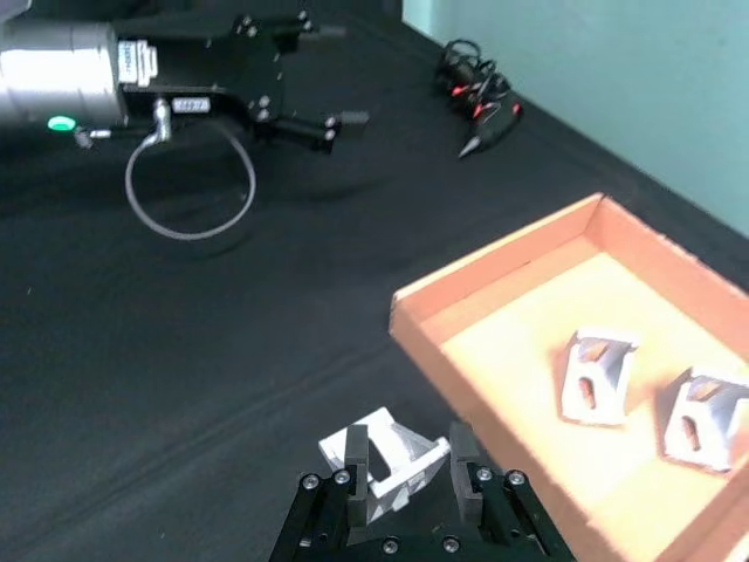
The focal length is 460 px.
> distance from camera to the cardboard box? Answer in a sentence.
The depth is 317 millimetres.
